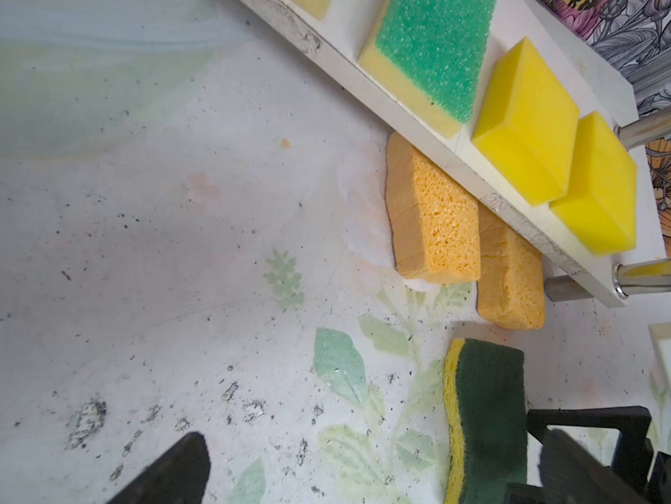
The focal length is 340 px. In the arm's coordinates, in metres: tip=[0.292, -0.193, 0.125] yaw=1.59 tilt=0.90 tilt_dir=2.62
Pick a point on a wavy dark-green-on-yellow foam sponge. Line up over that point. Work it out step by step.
Wavy dark-green-on-yellow foam sponge: at (485, 367)
Spot straight below the gripper: (259, 410)
Gap right in the image ≈ 0.163 m
Gap up in the image ≈ 0.019 m
Image right, in the arm's axes = (cos(yaw), sin(yaw)) = (cos(1.59), sin(1.59)) = (-0.019, 1.000)
Image up, in the arm's axes = (-sin(yaw), cos(yaw)) = (-1.000, -0.019)
Move = gap right × image right + gap up × image up = 0.163 × (-0.019, 1.000) + 0.019 × (-1.000, -0.019) = (-0.022, 0.163) m
Target = tip + move = (0.292, -0.193) + (-0.022, 0.163) = (0.270, -0.030) m
Length of the move = √((-0.022)² + 0.163²) = 0.164 m
Lined up before the move (within 0.02 m)? 0.164 ≥ 0.02, so no
